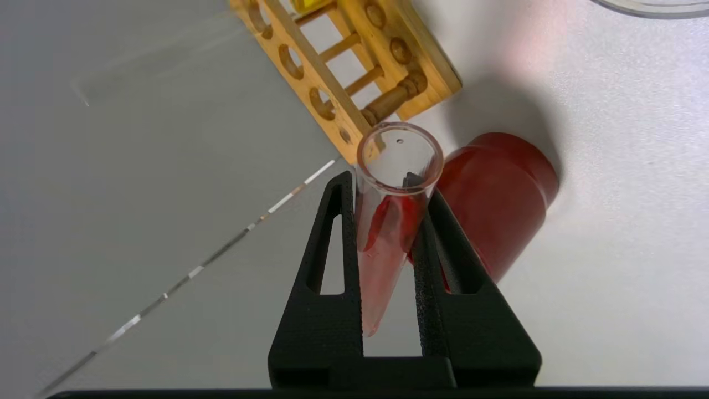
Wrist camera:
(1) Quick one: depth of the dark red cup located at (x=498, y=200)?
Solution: 20.8cm.
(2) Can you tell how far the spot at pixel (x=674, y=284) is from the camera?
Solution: 22.3cm.
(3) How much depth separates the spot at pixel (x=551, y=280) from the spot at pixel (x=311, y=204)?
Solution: 11.7cm.
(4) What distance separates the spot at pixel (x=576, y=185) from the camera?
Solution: 22.9cm.
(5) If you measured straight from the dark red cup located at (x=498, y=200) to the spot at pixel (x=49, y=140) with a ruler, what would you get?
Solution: 39.5cm.
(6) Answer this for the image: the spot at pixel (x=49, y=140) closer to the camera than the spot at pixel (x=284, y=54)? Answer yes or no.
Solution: No.
